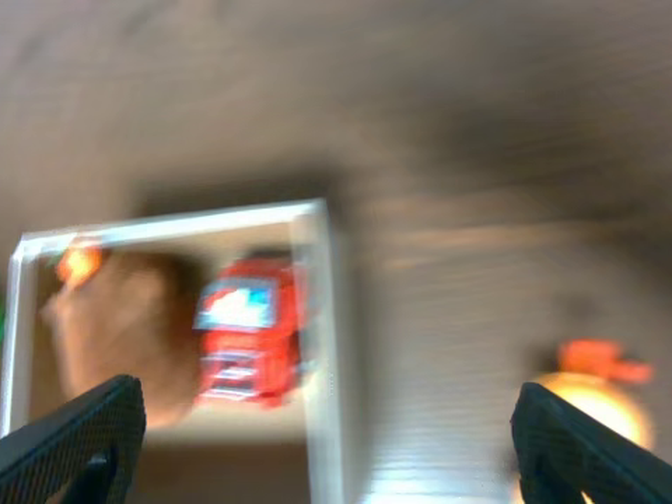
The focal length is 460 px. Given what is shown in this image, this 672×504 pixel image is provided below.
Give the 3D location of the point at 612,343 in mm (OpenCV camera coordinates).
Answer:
(179, 60, 299)

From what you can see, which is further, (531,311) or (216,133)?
(216,133)

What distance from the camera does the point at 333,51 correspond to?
0.376 meters

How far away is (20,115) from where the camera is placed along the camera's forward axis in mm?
427

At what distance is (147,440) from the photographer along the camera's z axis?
344 millimetres

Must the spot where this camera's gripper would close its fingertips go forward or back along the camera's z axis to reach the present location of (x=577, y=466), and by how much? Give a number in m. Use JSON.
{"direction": "back", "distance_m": 0.024}

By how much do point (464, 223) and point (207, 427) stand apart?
0.796 feet

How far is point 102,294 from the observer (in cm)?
26.5

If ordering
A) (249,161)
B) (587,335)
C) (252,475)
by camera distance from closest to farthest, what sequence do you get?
(587,335) < (252,475) < (249,161)

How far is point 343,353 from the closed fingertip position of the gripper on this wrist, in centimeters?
22.8

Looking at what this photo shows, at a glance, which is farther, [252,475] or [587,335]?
[252,475]

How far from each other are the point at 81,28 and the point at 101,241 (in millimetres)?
286

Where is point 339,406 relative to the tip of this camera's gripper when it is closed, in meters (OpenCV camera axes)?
(0.005, 0.065, 0.198)

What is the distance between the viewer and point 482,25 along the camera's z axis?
0.356 metres

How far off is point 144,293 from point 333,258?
13.5 centimetres

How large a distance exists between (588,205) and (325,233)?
186 mm

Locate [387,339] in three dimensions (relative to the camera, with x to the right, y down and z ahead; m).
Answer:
(0.036, 0.062, 0.326)

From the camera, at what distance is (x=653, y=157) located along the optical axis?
1.035ft

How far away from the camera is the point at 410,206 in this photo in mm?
340

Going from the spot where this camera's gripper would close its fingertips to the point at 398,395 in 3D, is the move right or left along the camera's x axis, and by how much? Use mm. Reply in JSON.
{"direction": "right", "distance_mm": 46}

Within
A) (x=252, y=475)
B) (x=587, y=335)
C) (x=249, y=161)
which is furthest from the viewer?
(x=249, y=161)

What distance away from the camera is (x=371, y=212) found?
0.345 m

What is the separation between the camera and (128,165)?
393 millimetres

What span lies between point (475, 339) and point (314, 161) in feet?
0.590

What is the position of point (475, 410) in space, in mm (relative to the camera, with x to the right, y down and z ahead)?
(93, 106, 307)

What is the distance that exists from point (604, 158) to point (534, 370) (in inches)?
6.11

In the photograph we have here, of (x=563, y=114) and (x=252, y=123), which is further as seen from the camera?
(x=252, y=123)
